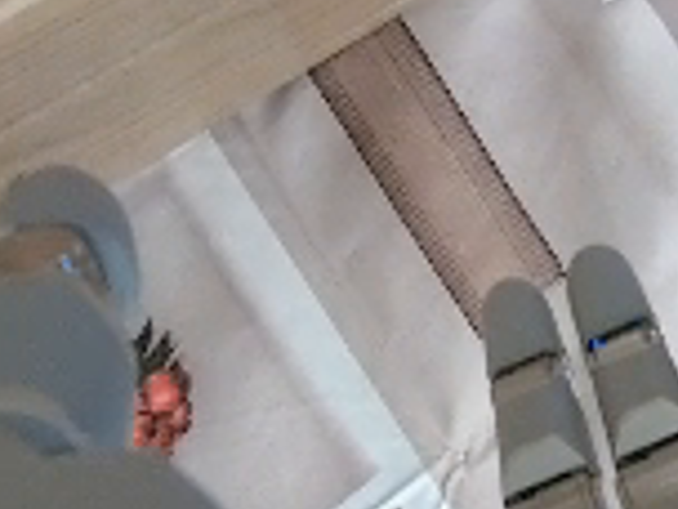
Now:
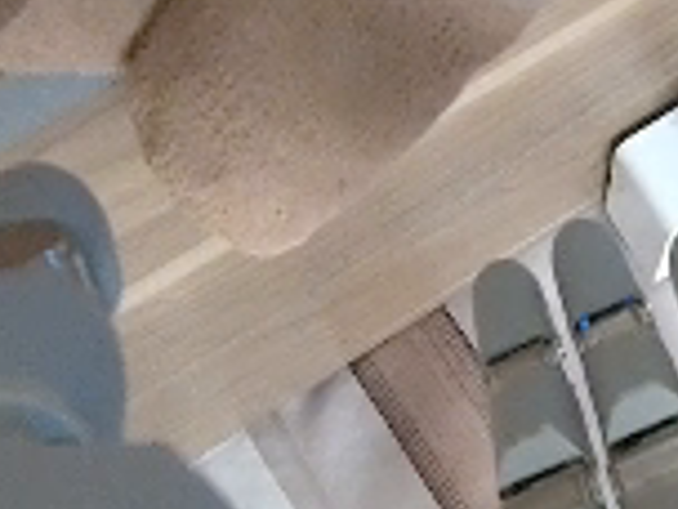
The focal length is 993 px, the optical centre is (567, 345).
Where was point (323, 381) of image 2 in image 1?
[282, 86]
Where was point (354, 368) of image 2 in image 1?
[312, 75]
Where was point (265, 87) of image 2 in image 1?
out of view
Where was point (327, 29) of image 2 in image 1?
out of view
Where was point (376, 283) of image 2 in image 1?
out of view
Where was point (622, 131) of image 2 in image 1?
out of view
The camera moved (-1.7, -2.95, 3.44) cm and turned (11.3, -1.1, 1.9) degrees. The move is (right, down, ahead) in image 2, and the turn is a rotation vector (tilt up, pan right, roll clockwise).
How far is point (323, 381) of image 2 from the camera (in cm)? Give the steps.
Same point in image 1: (282, 86)
Lens distortion: small, but non-square pixels can throw off triangulation
Depth by eye: about 46.7 cm
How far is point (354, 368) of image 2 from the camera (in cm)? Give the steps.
Same point in image 1: (312, 75)
Lens distortion: small, but non-square pixels can throw off triangulation
Depth by eye: about 47.0 cm
